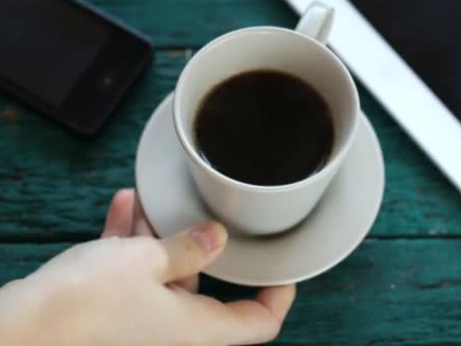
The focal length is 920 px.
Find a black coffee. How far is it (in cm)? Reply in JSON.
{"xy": [265, 128], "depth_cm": 46.2}
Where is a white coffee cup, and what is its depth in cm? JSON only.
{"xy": [289, 61], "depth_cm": 43.9}
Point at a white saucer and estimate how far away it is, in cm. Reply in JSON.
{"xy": [275, 250], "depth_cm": 46.6}
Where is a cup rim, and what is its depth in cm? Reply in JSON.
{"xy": [254, 186], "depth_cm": 39.1}
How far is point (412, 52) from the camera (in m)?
0.526
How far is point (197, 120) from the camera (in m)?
0.450
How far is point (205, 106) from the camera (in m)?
0.450
